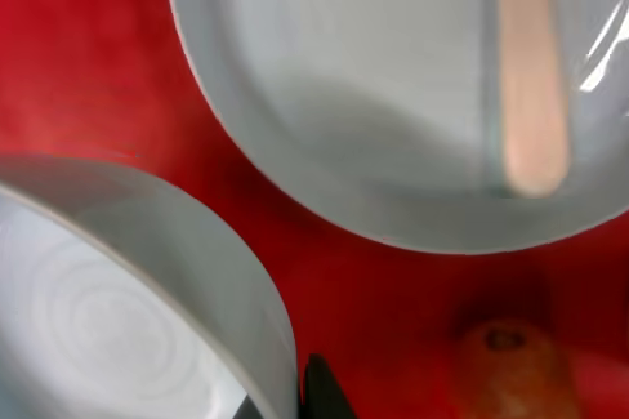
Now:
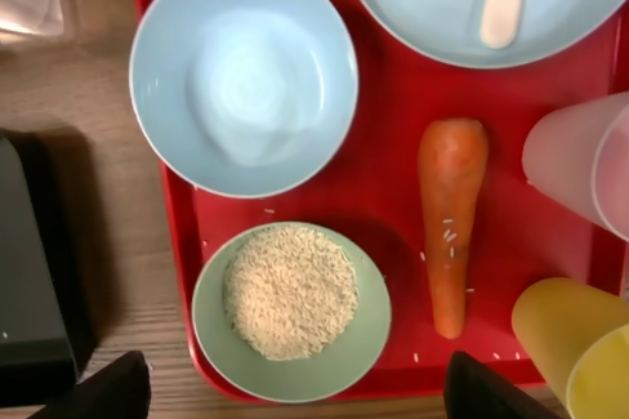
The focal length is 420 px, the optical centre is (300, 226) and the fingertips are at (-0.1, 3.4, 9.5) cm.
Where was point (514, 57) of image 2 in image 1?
[580, 204]
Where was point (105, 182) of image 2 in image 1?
out of view
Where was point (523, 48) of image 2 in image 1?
[591, 182]
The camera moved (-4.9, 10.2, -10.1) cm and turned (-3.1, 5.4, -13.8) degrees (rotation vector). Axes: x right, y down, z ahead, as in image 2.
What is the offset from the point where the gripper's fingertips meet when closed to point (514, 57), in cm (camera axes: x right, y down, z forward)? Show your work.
Match in image 1: (580, 204)
Lens distortion: small
Corrected for the turn = (580, 204) rotated by (3.1, -5.4, 13.8) degrees = (526, 242)
Parallax in y = 242 - 57 = 185 px
Pixels from centre = 242 - 226 = 16 px
Depth = (focal length · move down - pixels from centre · move ahead) / parallax = (420 · 10.2 - 16 · (-10.1)) / 185 = (4284 - (-161.6)) / 185 = 4445.6 / 185 = 24.0 cm
Right of the camera ≈ 12.4 cm
Down from the camera ≈ -9.8 cm
Offset = (right, down, depth) - fingertips = (12.4, -9.8, 24.0) - (-0.1, 3.4, 9.5) = (12.5, -13.2, 14.5) cm
Would closing now pinch that exact spot? no
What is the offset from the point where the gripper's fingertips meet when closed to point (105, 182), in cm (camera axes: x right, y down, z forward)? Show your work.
Match in image 1: out of view, so can't triangulate
Depth by eye ≈ 28.1 cm
Right of the camera ≈ -13.2 cm
Down from the camera ≈ -2.9 cm
Offset = (right, down, depth) - fingertips = (-13.2, -2.9, 28.1) - (-0.1, 3.4, 9.5) = (-13.1, -6.3, 18.6) cm
Would closing now pinch that exact spot? no
